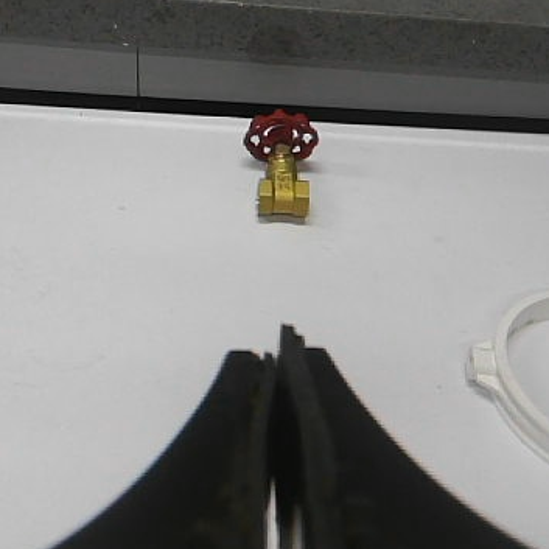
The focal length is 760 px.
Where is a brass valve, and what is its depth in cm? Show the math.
Pixel: (280, 137)
Opposite edges: (278, 214), (282, 110)
Span in the image = √((282 - 278)² + (214 - 110)²) = 104 px
Actual span ≈ 7.4 cm
Depth = focal length · actual span / span in the image = 760 · 7.4 / 104 = 54.1 cm
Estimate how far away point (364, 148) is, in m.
0.58
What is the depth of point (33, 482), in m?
0.35
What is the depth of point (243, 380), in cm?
11.3
